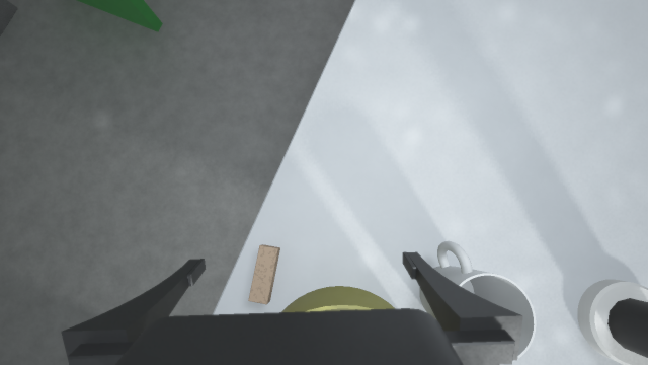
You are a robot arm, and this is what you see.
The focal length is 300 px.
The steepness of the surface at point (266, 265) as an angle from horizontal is 0°.
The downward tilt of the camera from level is 81°.
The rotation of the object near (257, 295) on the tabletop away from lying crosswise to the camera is 80°.
